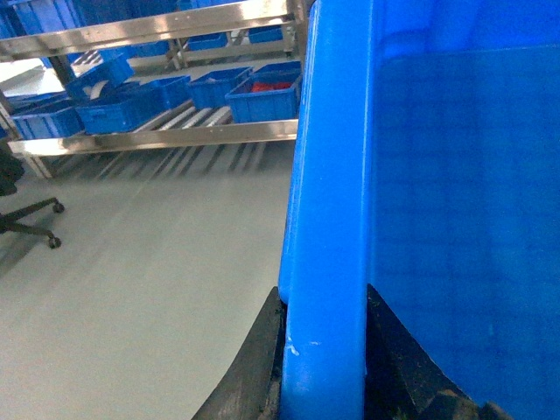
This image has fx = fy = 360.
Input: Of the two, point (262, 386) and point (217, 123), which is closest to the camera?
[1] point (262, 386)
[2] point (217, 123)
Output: [1] point (262, 386)
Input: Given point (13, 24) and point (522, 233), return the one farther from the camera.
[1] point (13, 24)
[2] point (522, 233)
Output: [1] point (13, 24)
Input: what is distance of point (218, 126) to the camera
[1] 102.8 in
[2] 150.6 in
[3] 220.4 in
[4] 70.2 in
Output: [4] 70.2 in
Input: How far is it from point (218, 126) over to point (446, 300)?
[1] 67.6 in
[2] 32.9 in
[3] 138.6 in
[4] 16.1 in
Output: [1] 67.6 in
